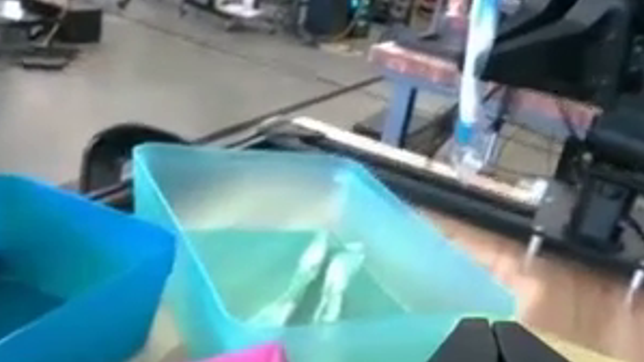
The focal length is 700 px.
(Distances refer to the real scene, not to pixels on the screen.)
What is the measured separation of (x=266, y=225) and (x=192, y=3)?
5.000m

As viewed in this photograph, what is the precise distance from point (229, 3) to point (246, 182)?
4852mm

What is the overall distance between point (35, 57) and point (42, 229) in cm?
395.2

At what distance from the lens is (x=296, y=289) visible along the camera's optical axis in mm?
535

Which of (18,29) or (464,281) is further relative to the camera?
(18,29)

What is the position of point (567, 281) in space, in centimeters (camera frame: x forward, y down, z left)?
(66.1, 9.9, -24.4)

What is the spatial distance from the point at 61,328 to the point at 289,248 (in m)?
0.273

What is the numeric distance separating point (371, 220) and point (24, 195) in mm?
266

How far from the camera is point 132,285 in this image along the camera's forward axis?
0.390 m

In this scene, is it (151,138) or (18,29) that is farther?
(18,29)

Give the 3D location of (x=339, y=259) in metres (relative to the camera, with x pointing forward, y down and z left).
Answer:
(0.595, 0.068, -0.016)

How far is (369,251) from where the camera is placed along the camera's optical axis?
0.599 metres

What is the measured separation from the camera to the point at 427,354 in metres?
0.447

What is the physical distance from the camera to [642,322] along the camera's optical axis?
60.2 cm

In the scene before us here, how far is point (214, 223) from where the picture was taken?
59.3 centimetres

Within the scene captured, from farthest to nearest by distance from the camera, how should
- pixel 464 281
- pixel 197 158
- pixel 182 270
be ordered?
1. pixel 197 158
2. pixel 464 281
3. pixel 182 270

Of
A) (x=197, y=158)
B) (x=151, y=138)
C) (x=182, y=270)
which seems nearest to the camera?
(x=182, y=270)

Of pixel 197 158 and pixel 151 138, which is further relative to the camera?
pixel 151 138

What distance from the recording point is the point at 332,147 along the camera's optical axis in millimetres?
852

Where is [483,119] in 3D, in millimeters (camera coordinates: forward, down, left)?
(360, -32, -85)

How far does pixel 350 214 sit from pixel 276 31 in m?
4.794

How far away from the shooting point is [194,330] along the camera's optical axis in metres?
0.430

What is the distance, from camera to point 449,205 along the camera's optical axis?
762mm
